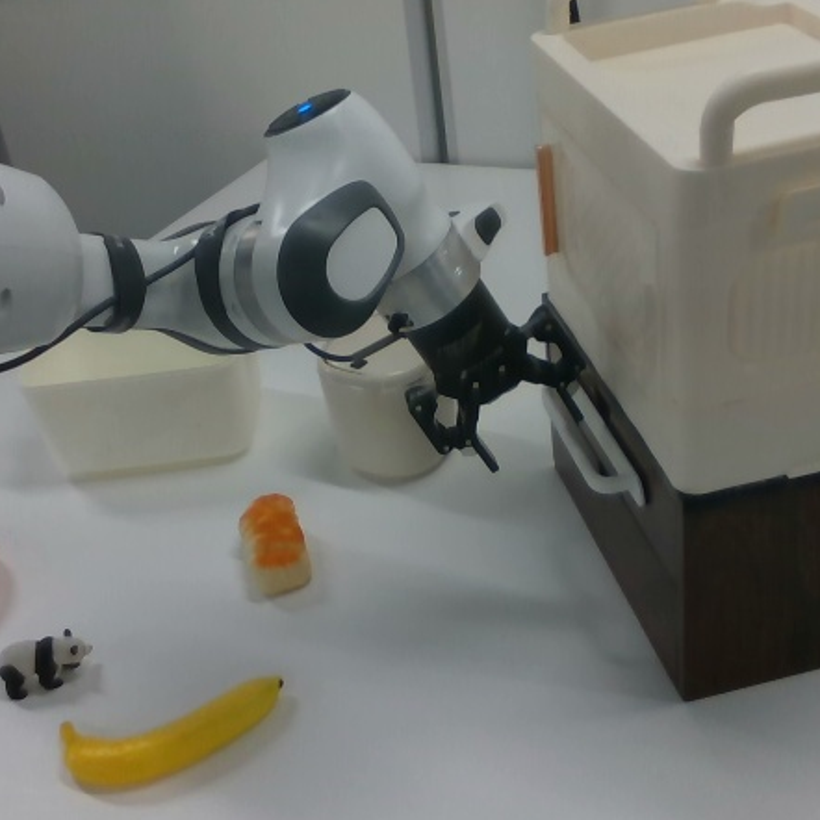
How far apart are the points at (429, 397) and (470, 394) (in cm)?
3.5
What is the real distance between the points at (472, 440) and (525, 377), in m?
0.073
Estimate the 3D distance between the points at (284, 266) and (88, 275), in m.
0.129
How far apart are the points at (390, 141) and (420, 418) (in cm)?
23.5
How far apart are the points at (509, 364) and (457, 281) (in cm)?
9.8
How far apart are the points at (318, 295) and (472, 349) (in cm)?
17.3
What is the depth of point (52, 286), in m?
0.597
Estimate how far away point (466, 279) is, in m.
0.842
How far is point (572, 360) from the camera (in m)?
0.917
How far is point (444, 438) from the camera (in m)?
0.936
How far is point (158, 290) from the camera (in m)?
0.787
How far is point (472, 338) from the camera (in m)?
0.864
